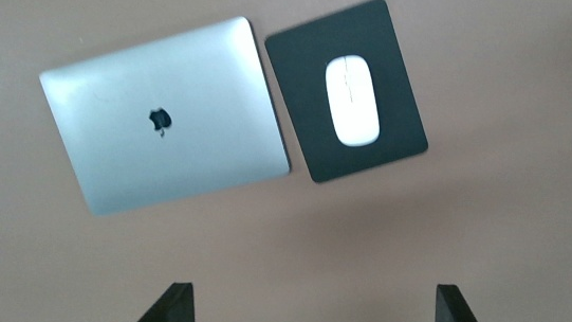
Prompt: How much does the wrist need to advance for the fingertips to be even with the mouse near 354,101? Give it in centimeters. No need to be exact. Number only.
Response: 36

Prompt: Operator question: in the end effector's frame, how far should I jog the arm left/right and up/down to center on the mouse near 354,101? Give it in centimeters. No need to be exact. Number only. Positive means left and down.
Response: (-3, -8)

